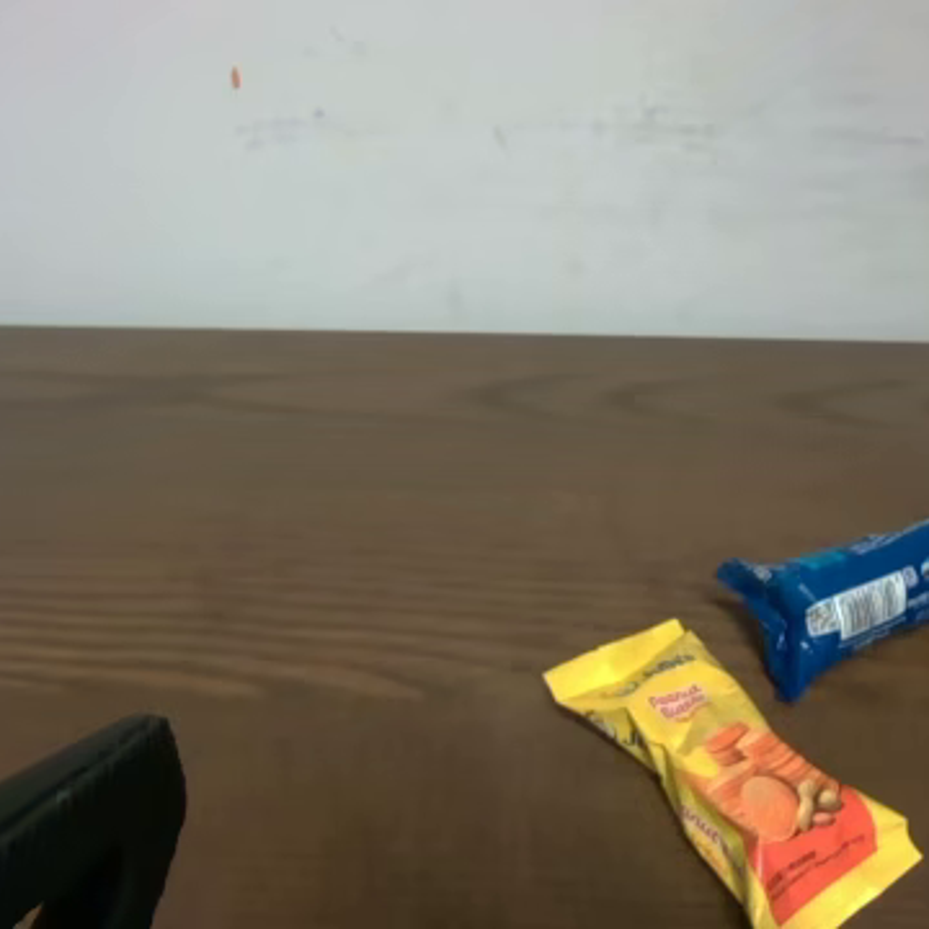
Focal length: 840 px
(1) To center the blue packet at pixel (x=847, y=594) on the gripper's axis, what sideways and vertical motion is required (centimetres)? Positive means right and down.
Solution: [+11.1, +11.2]
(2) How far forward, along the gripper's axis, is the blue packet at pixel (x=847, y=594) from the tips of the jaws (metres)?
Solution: 0.195
